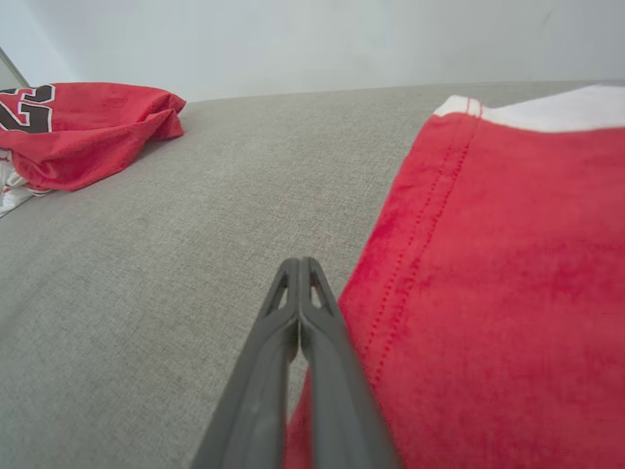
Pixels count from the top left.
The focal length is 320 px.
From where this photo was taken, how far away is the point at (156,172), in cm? The depth is 29 cm.
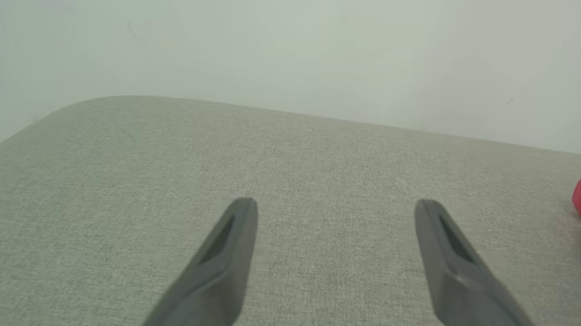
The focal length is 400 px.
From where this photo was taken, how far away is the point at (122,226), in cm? The depth is 26 cm.
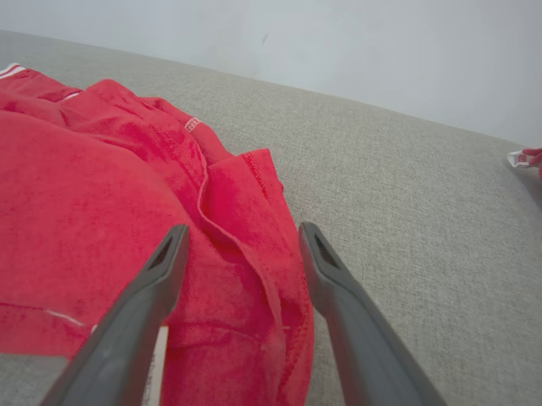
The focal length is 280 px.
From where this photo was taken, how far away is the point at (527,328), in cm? The depth is 14 cm.
